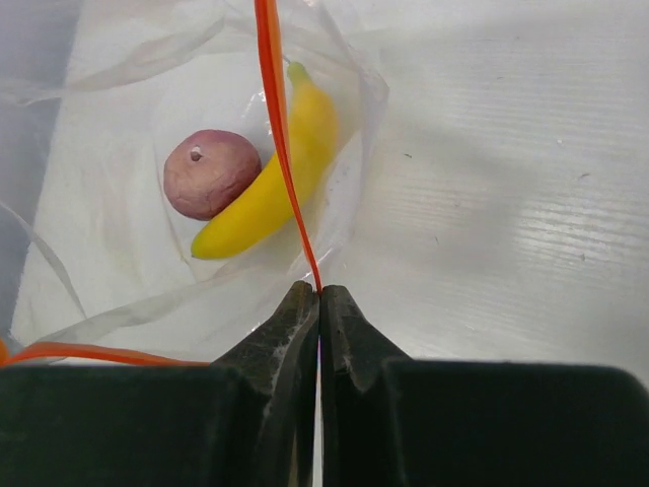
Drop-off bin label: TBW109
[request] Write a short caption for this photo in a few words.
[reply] Gripper holding a clear drawstring bag
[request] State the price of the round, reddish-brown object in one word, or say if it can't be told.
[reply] Unknown
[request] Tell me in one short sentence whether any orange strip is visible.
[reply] Yes, an orange strip is visible.
[request] What is the distance between the camera and the surface at [2, 141] in cm? Leave out the unit.
[reply] 56
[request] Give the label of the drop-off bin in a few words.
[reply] TBW109
[request] What depth would a depth sensor at the camera report for the yellow banana at [276, 188] in cm? Leave out the unit.
[reply] 29
